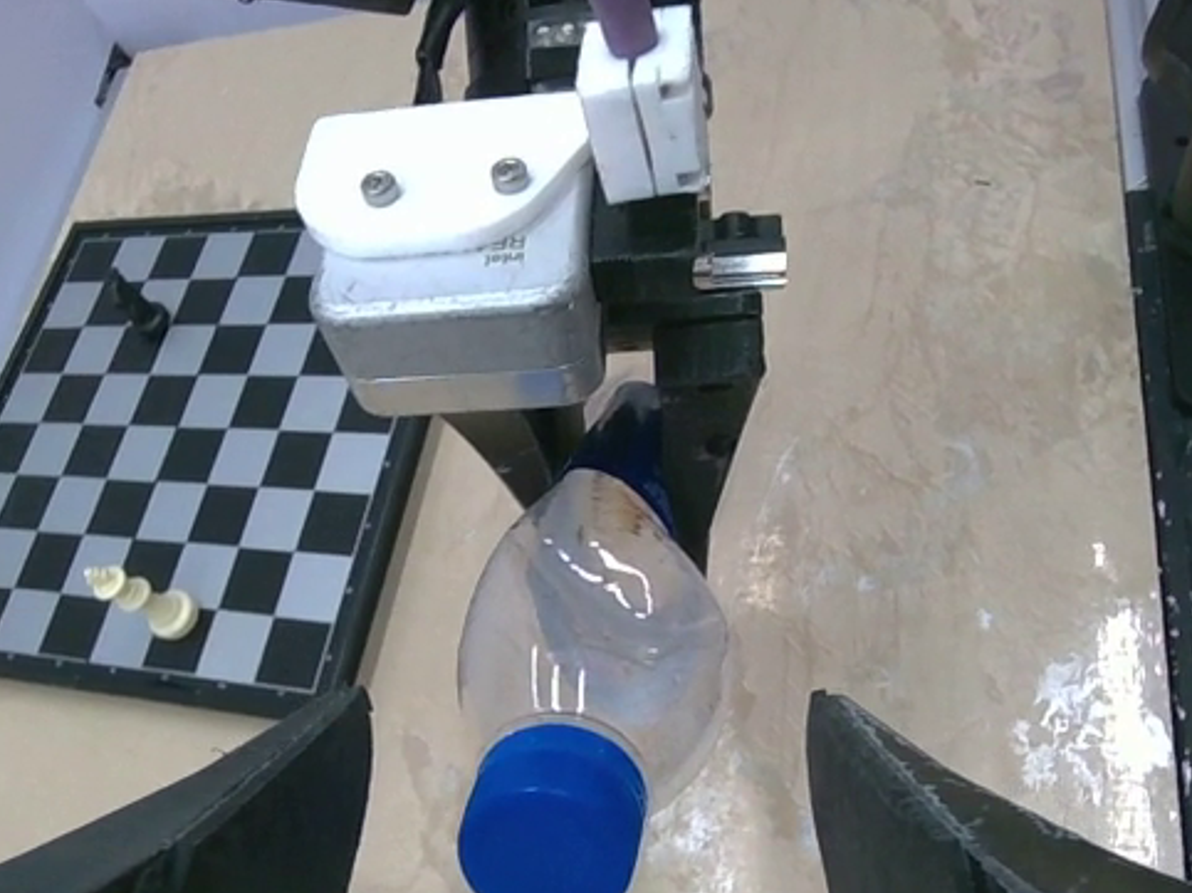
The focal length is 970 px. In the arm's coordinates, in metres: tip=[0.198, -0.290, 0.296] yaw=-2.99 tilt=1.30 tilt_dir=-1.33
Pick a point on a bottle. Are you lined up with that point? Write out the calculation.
Bottle: pixel (592, 649)
Spot straight below the gripper: (639, 760)
Offset right in the picture ≈ -0.009 m
Offset up in the picture ≈ 0.022 m
Picture right, in the arm's axes = (cos(yaw), sin(yaw)) = (cos(-2.99), sin(-2.99)) = (-0.989, -0.151)
Picture up, in the arm's axes = (-sin(yaw), cos(yaw)) = (0.151, -0.989)
Move = offset right × picture right + offset up × picture up = -0.009 × (-0.989, -0.151) + 0.022 × (0.151, -0.989) = (0.012, -0.020) m
New position = tip + move = (0.198, -0.290) + (0.012, -0.020) = (0.210, -0.310) m
Distance to move = √(0.012² + (-0.020)²) = 0.023 m
Lined up (within 0.02 m)? 0.023 ≥ 0.02, so no
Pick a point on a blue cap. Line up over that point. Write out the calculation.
Blue cap: pixel (555, 815)
Spot straight below the gripper: (639, 760)
Offset right in the picture ≈ -0.004 m
Offset up in the picture ≈ -0.016 m
Picture right, in the arm's axes = (cos(yaw), sin(yaw)) = (cos(-2.99), sin(-2.99)) = (-0.989, -0.151)
Picture up, in the arm's axes = (-sin(yaw), cos(yaw)) = (0.151, -0.989)
Move = offset right × picture right + offset up × picture up = -0.004 × (-0.989, -0.151) + (-0.016) × (0.151, -0.989) = (0.002, 0.016) m
New position = tip + move = (0.198, -0.290) + (0.002, 0.016) = (0.200, -0.274) m
Distance to move = √(0.002² + 0.016²) = 0.016 m
Lined up already (within 0.02 m)? 0.016 < 0.02, so yes
